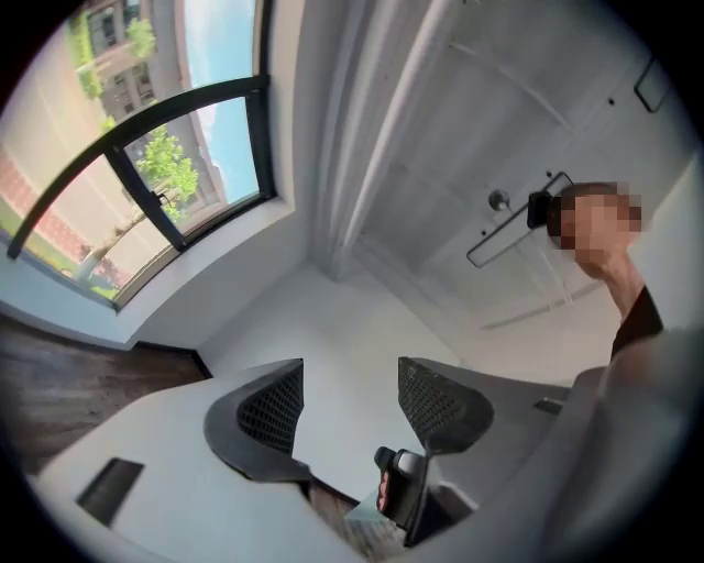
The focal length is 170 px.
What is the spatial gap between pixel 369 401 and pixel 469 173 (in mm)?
2632

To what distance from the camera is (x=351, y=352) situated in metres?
1.854

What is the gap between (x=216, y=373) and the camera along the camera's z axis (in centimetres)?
127.6

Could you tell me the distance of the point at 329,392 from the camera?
5.139 ft

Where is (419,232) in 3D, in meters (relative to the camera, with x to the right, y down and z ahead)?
(0.877, -0.625, 1.989)

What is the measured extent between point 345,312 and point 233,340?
1.321 meters

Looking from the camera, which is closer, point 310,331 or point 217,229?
point 217,229

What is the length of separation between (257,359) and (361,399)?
1.200m

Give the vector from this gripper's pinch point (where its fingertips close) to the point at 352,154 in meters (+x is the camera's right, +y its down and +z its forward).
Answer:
(0.000, -0.699, 0.614)

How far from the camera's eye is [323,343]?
1.798 m

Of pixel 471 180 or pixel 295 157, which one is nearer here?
pixel 295 157

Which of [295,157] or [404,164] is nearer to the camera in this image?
[295,157]

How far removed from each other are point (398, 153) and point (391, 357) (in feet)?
7.920

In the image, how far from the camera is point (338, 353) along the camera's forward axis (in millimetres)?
1799

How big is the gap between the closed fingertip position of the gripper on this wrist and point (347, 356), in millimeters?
1890

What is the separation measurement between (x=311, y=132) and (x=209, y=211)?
849 mm

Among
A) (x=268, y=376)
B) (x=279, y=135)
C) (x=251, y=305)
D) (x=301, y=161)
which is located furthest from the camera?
(x=251, y=305)

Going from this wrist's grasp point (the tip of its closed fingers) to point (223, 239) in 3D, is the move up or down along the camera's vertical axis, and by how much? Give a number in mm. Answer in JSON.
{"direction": "up", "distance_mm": 340}

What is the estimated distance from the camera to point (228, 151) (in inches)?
27.89

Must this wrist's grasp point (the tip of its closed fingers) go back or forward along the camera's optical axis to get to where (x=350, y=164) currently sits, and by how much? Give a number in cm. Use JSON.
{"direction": "forward", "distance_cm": 65.0}

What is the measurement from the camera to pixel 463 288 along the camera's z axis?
6.685 feet

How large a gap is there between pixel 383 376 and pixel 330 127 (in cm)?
232.6

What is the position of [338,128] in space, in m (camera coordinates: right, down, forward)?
(-0.064, -0.777, 0.662)

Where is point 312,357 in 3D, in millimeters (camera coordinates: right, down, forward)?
(-411, 832, 1687)

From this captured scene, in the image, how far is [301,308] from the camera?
188.7cm

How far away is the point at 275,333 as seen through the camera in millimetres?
1673

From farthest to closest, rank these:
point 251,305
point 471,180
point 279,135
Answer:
point 251,305, point 471,180, point 279,135
